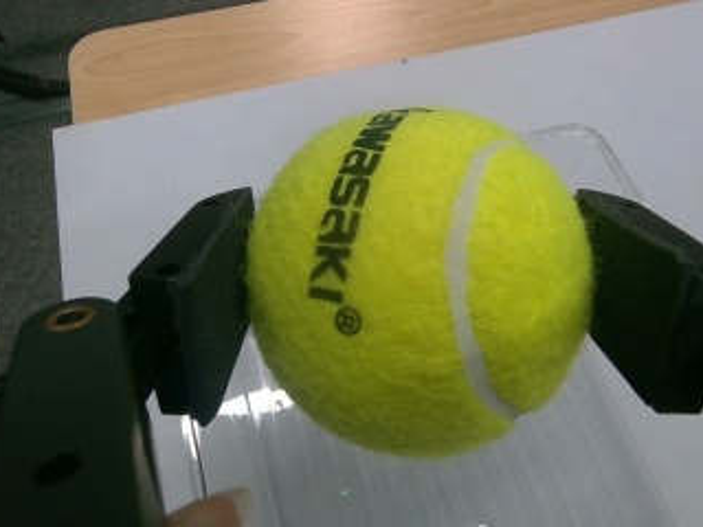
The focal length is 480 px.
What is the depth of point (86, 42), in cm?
31.8
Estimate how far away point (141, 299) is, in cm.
7.5
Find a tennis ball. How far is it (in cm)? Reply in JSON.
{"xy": [418, 271], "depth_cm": 7.7}
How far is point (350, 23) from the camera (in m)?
0.333
